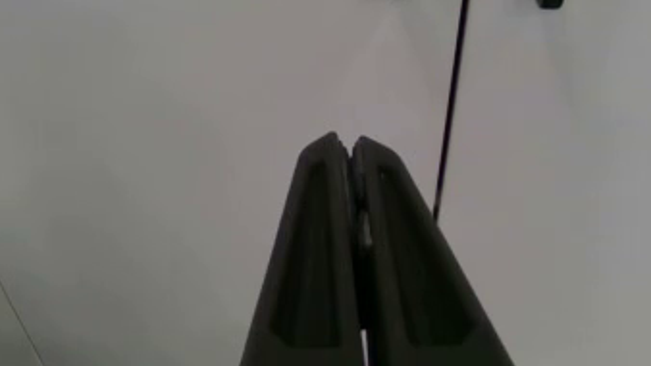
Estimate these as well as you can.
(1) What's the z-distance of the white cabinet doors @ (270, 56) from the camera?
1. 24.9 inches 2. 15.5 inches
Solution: 2
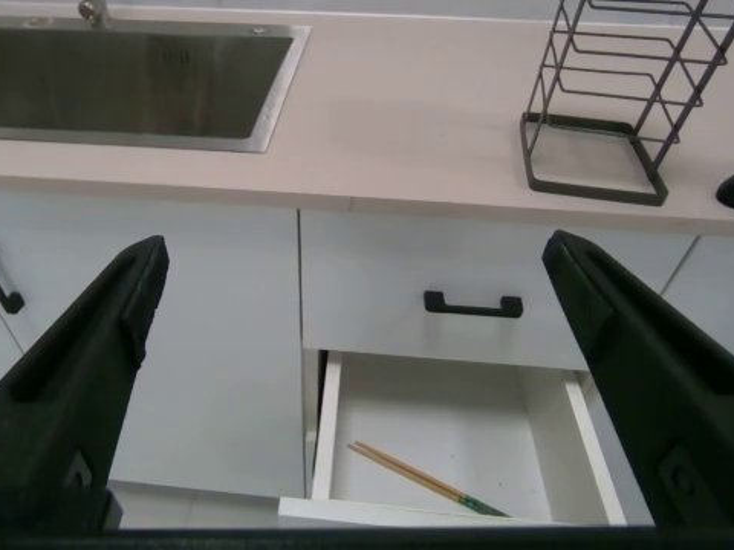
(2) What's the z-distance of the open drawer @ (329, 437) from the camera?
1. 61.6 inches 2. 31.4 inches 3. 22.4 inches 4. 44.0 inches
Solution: 3
